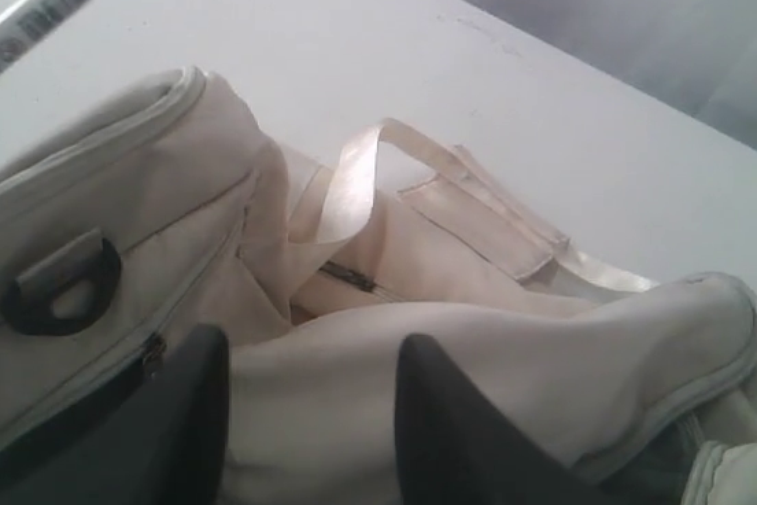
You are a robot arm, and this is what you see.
**Fingertips to the zipper slider at pixel (155, 345), what's the distance? Give it in mm.**
About 197 millimeters from the zipper slider at pixel (155, 345).

